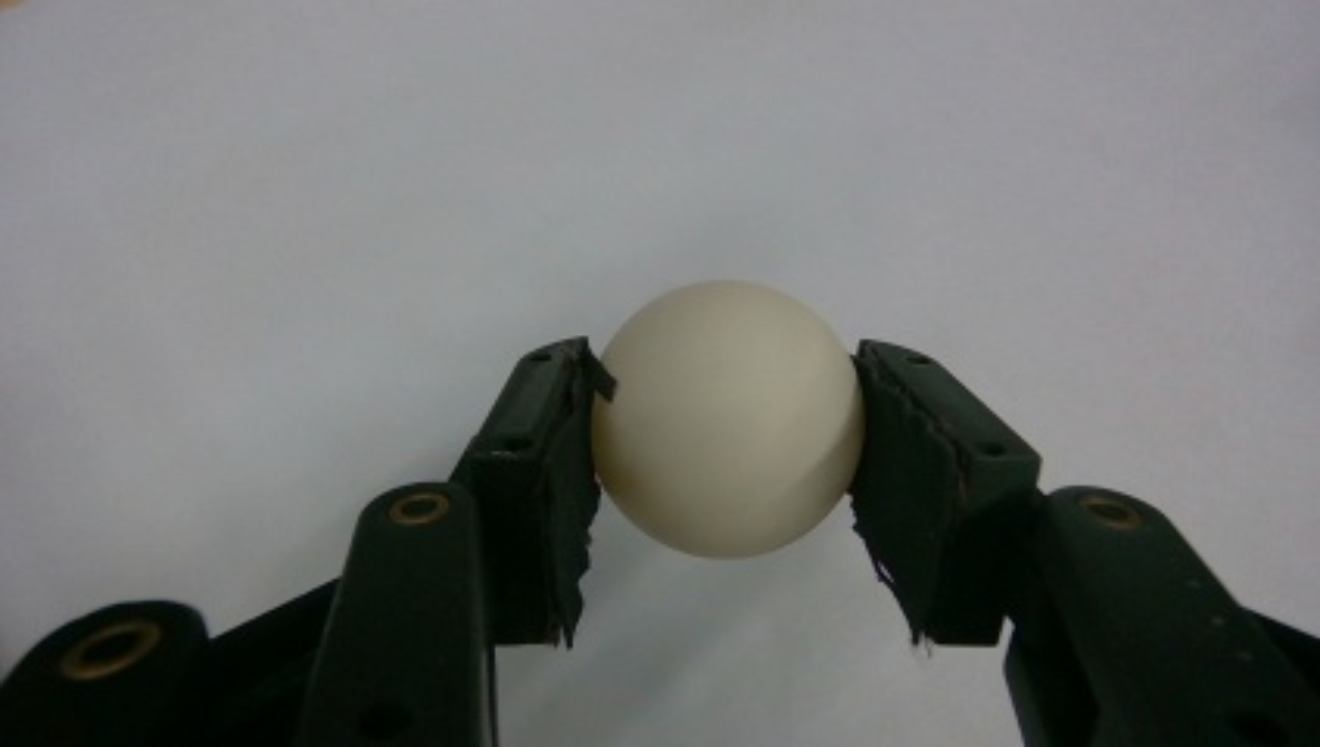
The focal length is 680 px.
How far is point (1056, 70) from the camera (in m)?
0.237
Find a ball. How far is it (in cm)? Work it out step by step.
Location: (726, 427)
Opposite edges: (593, 418), (863, 418)
Span in pixels = 863 − 593 = 270 px
True span ≈ 3.3 cm
Distance from the camera = focal length × true span ÷ span in pixels = 680 × 3.3 ÷ 270 = 8.3 cm
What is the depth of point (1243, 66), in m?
0.241
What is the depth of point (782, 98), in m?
0.226
